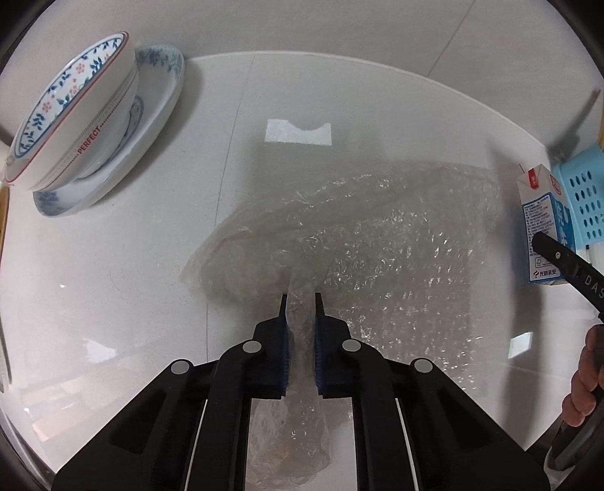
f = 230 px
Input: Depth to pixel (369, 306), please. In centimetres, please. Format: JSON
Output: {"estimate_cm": 14.1}
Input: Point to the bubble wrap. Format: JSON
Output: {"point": [377, 234]}
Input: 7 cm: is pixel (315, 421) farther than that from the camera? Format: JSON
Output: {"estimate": true}
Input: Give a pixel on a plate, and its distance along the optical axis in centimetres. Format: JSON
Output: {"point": [158, 110], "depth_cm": 12.2}
